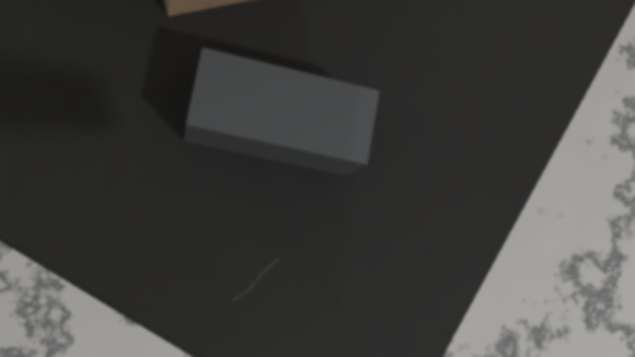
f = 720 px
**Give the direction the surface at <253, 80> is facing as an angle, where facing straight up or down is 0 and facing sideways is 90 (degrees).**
0°.

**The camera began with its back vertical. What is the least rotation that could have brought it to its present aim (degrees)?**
76°.

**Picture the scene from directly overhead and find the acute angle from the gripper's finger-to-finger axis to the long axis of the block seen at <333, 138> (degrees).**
9°.

